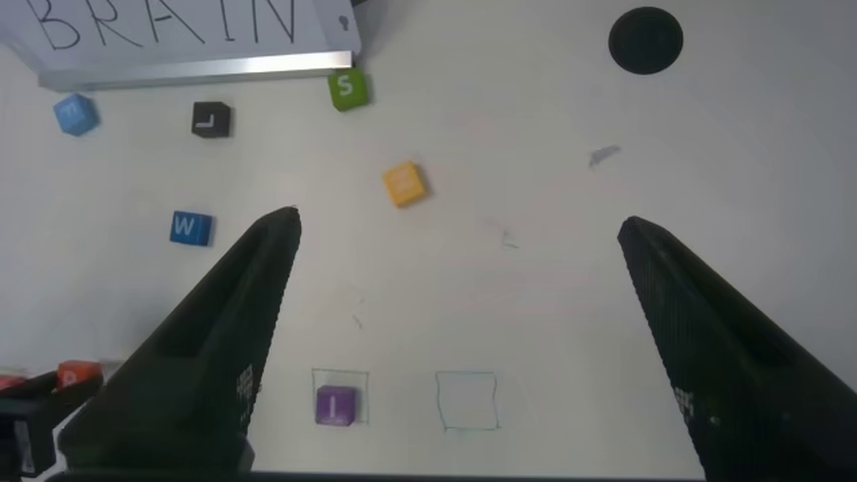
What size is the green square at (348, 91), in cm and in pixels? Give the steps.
Actual span ≈ 3.3 cm
Endpoints: (344, 70), (352, 108)
Apparent span = √((352 − 344)² + (108 − 70)²) = 39 px
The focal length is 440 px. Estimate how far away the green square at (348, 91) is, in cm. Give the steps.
Distance from the camera = focal length × actual span ÷ apparent span = 440 × 3.3 ÷ 39 = 37.2 cm
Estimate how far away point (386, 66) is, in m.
0.395
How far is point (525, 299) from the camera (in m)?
0.362
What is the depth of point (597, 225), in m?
0.357
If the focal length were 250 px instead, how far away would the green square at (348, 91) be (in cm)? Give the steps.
Distance from the camera = focal length × actual span ÷ apparent span = 250 × 3.3 ÷ 39 = 21.2 cm
